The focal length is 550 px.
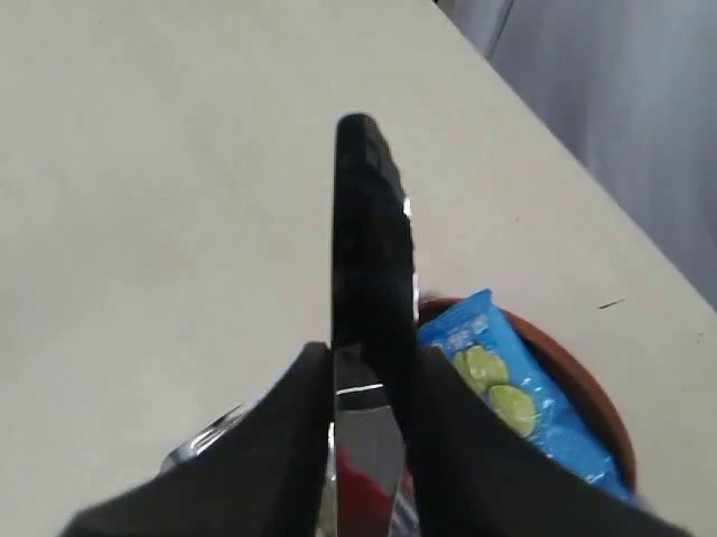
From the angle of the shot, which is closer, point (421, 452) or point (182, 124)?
point (421, 452)

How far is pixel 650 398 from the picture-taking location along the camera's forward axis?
40.1cm

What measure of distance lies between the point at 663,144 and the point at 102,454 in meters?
0.782

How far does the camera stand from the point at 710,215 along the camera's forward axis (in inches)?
30.65

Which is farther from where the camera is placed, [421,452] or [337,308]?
[337,308]

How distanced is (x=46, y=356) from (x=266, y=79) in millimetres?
287

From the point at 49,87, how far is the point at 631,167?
0.778 m

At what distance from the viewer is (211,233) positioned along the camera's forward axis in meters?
0.430

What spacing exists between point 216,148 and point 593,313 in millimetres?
330

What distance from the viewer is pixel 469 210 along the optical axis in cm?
45.8

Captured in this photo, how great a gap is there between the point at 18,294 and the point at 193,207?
5.34 inches

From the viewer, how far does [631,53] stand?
0.752 m

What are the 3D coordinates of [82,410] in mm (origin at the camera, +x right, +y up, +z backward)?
(-182, -108, -368)

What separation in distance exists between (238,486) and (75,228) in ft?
1.357

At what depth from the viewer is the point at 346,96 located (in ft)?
1.640

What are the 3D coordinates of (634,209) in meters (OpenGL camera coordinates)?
(0.443, 0.060, -0.889)

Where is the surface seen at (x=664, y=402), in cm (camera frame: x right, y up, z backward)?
(22.1, -11.2, -40.1)

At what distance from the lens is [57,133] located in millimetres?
458

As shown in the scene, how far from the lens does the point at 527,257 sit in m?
0.443

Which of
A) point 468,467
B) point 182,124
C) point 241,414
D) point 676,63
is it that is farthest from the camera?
point 676,63

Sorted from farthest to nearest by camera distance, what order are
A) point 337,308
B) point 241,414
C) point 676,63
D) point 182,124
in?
point 676,63 > point 182,124 > point 241,414 > point 337,308

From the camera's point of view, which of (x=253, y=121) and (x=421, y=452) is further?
(x=253, y=121)

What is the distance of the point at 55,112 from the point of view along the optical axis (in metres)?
0.467
